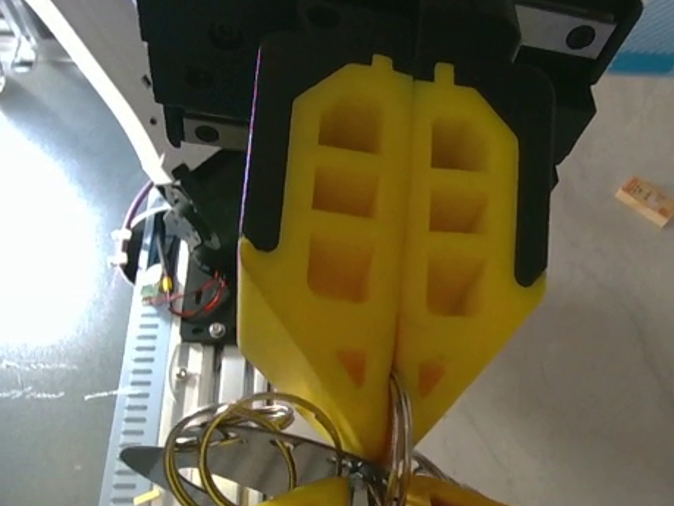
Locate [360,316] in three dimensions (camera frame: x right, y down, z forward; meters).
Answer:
(0.004, 0.010, 0.089)

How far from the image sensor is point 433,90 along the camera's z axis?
3.88 inches

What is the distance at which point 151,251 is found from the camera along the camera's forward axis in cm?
57.9

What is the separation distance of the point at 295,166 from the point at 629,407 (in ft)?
1.71

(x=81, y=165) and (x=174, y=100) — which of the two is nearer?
(x=174, y=100)

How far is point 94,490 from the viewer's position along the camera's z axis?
465 mm

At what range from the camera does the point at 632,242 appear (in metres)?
0.60

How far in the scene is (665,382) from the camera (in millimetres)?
519

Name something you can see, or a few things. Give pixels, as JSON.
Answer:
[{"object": "flat silver key", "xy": [248, 458]}]

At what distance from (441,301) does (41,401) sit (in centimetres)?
50.3

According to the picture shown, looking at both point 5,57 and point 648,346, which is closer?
point 648,346

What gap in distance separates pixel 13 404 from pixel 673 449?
58.0 cm

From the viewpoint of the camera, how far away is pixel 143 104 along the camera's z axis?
1.368 ft

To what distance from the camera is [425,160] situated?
95 mm

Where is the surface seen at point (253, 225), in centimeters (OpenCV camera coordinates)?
(-1.3, -0.4, 8.8)

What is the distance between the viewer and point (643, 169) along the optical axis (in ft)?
2.12

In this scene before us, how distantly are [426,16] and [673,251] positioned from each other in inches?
23.52

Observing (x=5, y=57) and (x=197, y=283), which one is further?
(x=5, y=57)
